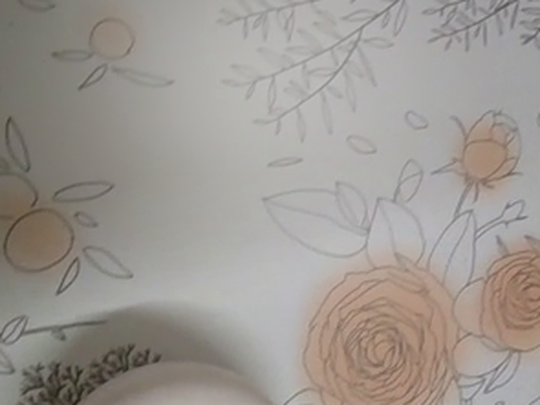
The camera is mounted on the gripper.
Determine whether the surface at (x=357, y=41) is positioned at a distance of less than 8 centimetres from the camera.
No.

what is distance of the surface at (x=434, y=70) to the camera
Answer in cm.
17.2 centimetres.

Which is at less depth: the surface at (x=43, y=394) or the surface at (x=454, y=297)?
The surface at (x=43, y=394).

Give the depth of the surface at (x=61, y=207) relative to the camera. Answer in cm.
14.6 centimetres.

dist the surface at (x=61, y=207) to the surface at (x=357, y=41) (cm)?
7.5 centimetres.

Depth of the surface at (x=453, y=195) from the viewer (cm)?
17.2 centimetres.

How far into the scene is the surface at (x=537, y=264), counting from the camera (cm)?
17.8 centimetres.

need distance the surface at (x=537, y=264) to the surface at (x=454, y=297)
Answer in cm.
2.6 centimetres.

